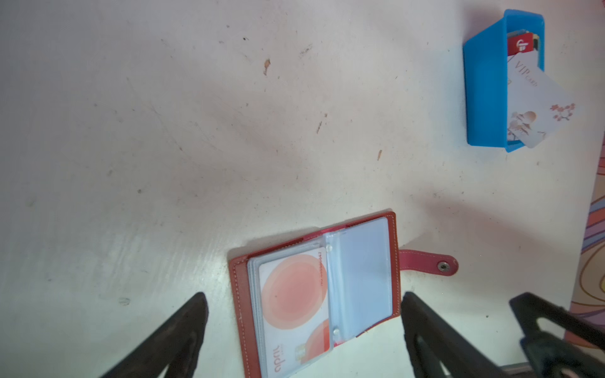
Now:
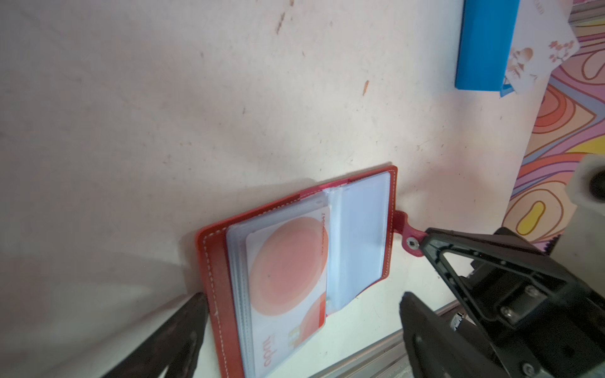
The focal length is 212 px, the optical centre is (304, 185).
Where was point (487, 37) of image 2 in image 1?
[486, 107]
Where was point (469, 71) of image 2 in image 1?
[477, 131]
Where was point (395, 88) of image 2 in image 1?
[405, 152]
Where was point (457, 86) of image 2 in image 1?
[469, 143]
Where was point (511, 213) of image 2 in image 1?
[589, 266]
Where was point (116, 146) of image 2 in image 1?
[235, 199]
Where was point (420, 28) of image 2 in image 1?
[423, 108]
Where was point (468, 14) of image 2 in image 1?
[469, 90]
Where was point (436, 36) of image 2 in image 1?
[440, 110]
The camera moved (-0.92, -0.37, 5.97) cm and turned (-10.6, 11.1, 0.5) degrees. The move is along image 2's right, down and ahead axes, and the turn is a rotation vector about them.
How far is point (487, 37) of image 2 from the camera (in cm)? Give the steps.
Match in image 1: (486, 107)
Lens distortion: small, but non-square pixels can throw off triangulation
Depth: about 18.7 cm
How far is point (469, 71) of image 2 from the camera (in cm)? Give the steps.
Match in image 1: (477, 131)
Lens distortion: small, but non-square pixels can throw off triangulation
Depth: about 20.6 cm
